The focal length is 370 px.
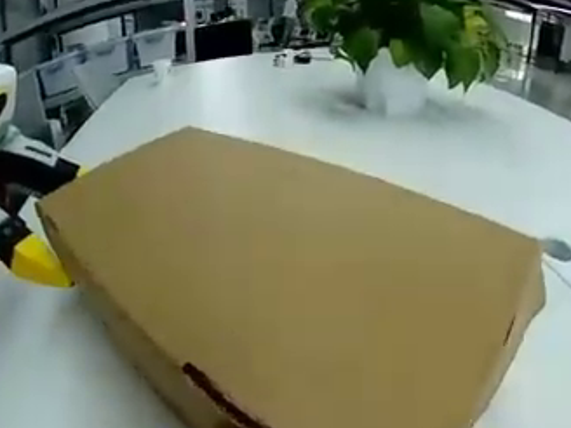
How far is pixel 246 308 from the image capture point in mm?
126

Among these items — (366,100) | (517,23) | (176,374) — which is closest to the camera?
(176,374)

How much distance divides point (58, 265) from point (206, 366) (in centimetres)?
17.0

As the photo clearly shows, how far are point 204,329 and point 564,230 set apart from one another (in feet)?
1.253

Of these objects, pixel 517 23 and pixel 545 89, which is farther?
pixel 517 23

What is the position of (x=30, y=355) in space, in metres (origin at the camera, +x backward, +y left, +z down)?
(-0.227, 0.211, 0.099)

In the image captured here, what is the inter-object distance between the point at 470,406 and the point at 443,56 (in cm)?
57.8

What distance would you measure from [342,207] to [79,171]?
0.755ft

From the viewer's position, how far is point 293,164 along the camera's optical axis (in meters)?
0.228

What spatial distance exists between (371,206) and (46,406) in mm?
248

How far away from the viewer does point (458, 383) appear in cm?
9.1

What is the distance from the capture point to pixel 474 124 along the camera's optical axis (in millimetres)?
616

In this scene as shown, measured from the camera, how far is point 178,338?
0.117 meters

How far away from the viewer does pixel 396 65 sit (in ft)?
1.773

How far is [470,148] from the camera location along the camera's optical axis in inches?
19.84

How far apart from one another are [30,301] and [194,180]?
0.220m

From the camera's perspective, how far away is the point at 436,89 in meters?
0.875

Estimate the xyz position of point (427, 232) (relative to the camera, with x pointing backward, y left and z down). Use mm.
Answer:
(-157, -64, 7)

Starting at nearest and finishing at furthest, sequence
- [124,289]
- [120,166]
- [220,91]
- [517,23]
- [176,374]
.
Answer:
[176,374] → [124,289] → [120,166] → [220,91] → [517,23]

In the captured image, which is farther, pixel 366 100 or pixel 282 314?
pixel 366 100

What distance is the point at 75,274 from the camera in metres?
0.187

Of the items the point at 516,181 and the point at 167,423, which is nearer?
the point at 167,423

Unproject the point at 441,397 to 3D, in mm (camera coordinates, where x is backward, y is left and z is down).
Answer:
(-88, -44, 52)
